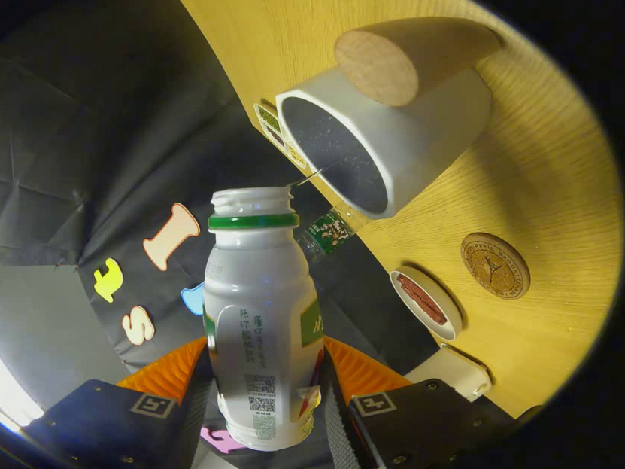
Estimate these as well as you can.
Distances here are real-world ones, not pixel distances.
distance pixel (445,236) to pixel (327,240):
18.6 centimeters
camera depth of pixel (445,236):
22.0 centimeters
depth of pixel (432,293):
29.1 centimeters
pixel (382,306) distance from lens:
69.7 centimeters
